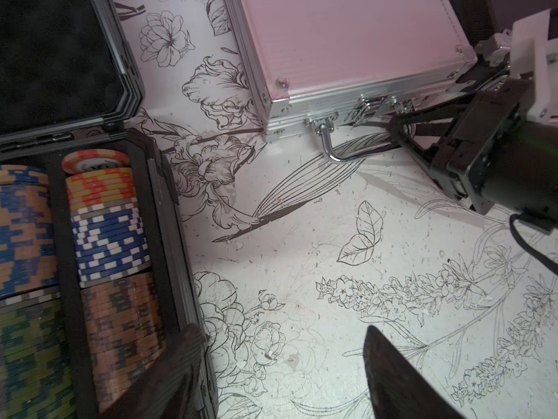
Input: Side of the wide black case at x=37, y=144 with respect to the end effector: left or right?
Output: I'd say left.
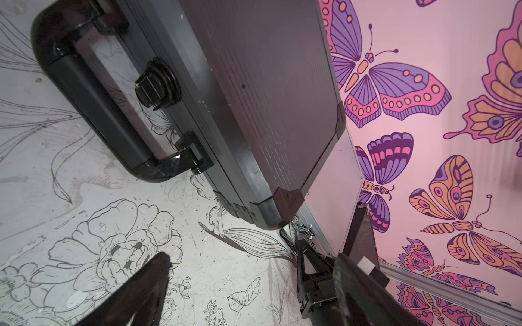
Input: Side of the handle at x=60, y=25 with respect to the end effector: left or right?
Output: I'd say left.
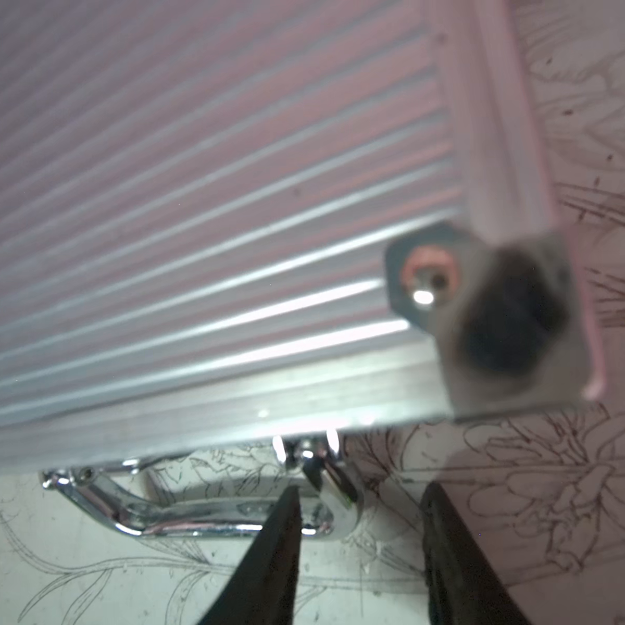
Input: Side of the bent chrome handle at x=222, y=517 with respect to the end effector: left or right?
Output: I'd say left.
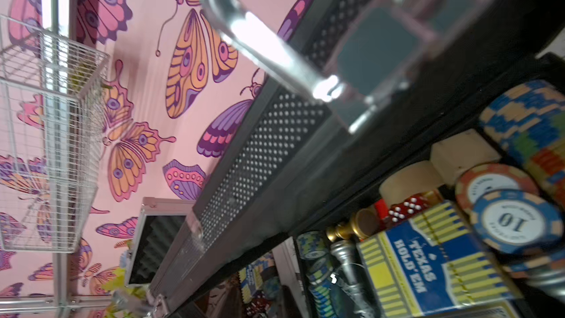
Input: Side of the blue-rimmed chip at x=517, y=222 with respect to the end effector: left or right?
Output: I'd say right.
